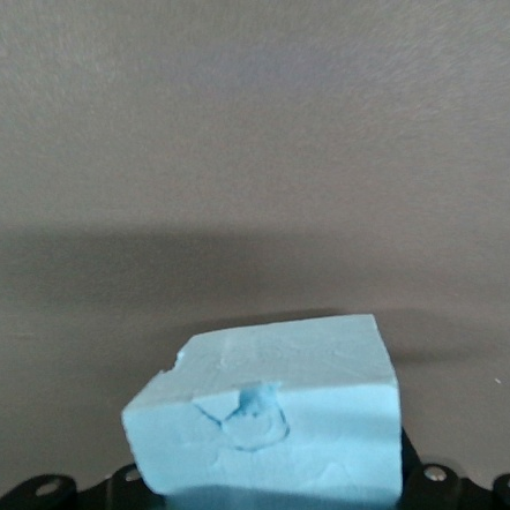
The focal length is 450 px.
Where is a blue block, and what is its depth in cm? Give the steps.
Location: (271, 404)
Edge pixels: (133, 451), (400, 429)
Size in the image = √((400 − 133)² + (451 − 429)²) = 268 px
Physical size ≈ 6.0 cm
Distance = focal length × physical size / size in the image = 450 × 6.0 / 268 = 10.1 cm
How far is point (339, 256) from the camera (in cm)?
17.8
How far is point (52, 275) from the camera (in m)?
0.177
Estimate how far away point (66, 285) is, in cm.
17.9
